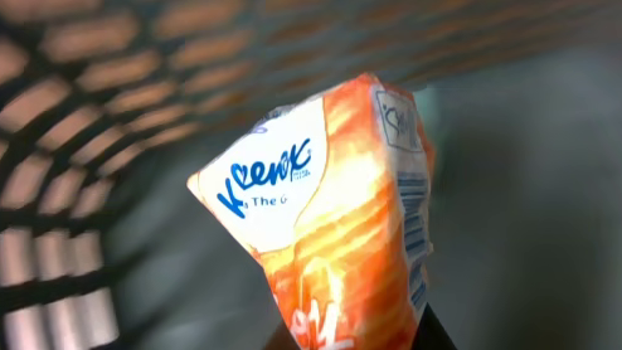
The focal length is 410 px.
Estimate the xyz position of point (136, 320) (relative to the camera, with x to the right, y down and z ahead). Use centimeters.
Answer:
(-8.9, 7.5, 21.8)

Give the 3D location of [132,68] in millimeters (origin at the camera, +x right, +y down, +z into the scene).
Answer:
(-67, -40, 161)

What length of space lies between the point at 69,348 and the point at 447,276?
0.622 feet

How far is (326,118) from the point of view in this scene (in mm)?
71

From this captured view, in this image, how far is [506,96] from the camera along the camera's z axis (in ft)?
0.842

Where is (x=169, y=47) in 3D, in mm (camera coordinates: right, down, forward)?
(-51, -47, 155)

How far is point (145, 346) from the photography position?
217 millimetres

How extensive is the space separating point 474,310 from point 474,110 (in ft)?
0.407

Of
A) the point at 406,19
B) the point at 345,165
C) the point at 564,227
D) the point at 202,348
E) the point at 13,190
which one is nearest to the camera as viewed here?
the point at 345,165

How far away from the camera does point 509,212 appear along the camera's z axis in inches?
9.63

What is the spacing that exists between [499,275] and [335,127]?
0.213 meters

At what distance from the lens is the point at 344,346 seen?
6.4 centimetres

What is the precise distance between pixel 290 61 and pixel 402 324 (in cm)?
14.5

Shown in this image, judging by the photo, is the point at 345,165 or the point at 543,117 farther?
the point at 543,117

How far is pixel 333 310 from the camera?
0.216ft

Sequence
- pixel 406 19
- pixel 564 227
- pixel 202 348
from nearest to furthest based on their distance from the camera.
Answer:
pixel 406 19 → pixel 202 348 → pixel 564 227

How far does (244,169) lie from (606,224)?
10.50 inches

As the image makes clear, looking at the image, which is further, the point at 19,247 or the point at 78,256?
the point at 78,256

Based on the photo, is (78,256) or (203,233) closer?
(78,256)

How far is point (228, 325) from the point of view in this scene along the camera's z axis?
22.7 centimetres

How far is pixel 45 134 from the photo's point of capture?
0.164 meters

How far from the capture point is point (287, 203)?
72 millimetres

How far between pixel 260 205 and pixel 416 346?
0.036 meters
